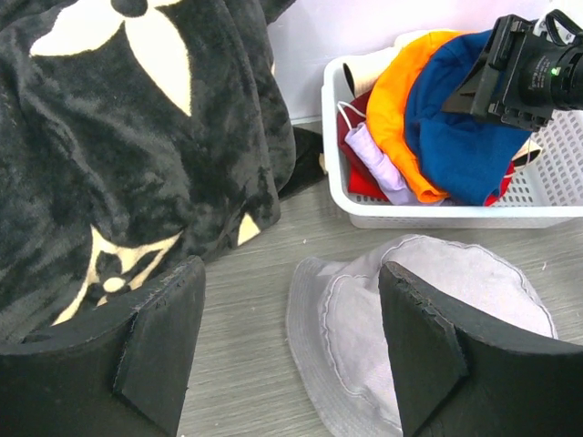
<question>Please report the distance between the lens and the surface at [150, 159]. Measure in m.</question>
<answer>The camera is 0.338 metres from the surface at [150, 159].</answer>
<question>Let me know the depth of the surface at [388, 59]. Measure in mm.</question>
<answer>About 533 millimetres.</answer>
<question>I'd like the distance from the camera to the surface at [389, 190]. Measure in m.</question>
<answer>Depth: 0.490 metres.</answer>
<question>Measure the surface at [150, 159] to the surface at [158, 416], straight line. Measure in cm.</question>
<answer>They're about 27.3 centimetres apart.</answer>
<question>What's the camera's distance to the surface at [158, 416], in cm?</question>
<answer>Roughly 9.9 centimetres.</answer>
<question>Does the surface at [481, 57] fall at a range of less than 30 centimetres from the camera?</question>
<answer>No</answer>
